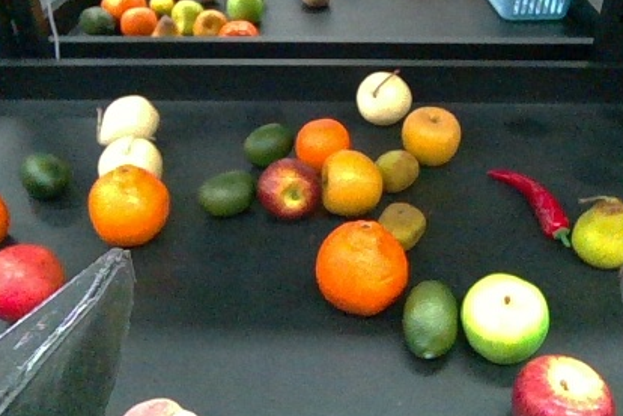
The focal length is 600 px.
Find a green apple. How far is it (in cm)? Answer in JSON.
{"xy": [506, 318], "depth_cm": 57.8}
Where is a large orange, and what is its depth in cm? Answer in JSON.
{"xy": [361, 263], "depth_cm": 61.5}
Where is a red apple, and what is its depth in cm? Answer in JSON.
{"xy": [562, 403], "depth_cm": 48.6}
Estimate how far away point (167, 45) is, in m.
1.149
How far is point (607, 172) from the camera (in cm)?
86.8
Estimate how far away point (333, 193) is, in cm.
76.3
